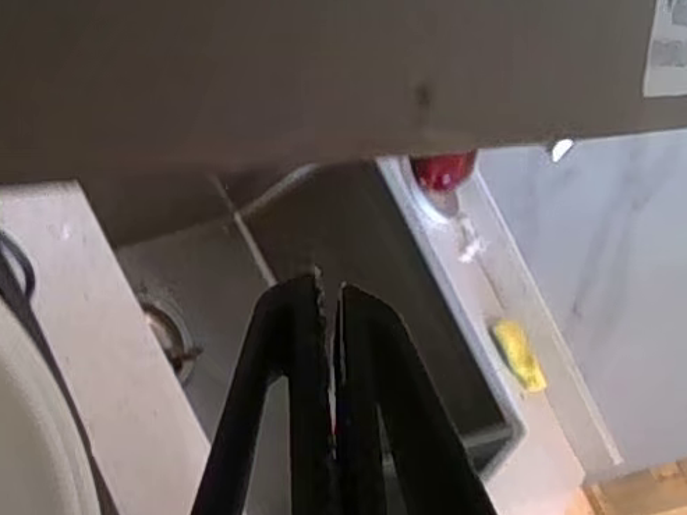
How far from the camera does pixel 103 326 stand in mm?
587

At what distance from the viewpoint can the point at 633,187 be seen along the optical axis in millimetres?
1083

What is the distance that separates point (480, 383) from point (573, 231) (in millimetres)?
250

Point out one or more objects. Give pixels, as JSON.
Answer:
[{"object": "lid", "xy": [170, 0]}]

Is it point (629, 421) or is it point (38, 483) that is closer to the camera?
point (38, 483)

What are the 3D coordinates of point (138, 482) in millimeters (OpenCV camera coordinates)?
(-129, 142, 552)

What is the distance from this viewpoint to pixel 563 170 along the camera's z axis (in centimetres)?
111.1

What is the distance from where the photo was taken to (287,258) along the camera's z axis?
1.114 meters

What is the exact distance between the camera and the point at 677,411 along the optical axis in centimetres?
110.6

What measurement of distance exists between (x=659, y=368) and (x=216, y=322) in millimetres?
521

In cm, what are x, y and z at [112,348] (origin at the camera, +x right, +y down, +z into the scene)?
(-15.3, 6.0, 58.5)

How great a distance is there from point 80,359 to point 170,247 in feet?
1.570

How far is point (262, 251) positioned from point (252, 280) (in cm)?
5.5

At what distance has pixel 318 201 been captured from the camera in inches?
42.76

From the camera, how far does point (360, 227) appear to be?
3.440 ft

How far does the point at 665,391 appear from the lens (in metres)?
1.109
